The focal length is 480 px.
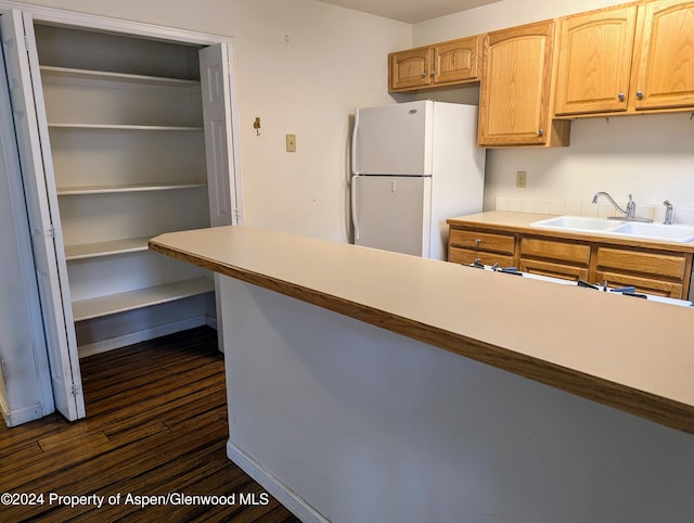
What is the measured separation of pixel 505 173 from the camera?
12.2 ft

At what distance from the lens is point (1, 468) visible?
2109 millimetres

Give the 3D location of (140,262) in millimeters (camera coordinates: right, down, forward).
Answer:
(-1481, 4, 3434)

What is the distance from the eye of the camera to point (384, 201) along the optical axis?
11.8ft

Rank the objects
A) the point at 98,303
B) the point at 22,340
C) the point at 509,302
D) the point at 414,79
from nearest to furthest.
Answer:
the point at 509,302 < the point at 22,340 < the point at 98,303 < the point at 414,79

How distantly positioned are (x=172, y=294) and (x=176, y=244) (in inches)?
66.7

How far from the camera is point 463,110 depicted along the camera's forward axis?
3451 mm

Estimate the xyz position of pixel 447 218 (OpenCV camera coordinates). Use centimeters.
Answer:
(74, -32, 353)

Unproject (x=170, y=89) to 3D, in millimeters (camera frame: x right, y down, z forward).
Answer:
(-1255, -1224, 3412)

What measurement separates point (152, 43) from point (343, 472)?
311 cm

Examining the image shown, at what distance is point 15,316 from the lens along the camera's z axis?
7.80ft

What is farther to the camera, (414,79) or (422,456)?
(414,79)

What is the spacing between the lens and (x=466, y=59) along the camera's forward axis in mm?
3439

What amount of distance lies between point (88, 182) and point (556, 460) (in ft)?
10.4

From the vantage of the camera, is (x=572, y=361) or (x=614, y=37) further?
(x=614, y=37)

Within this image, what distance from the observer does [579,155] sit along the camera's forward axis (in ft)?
10.8

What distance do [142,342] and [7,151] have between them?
1704 mm

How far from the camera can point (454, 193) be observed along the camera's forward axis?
11.6 ft

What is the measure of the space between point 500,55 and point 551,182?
37.6 inches

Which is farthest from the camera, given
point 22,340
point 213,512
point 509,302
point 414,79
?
point 414,79

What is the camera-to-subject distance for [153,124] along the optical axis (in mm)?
3377

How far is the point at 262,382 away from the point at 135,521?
69 cm

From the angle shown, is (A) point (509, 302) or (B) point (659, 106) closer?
(A) point (509, 302)
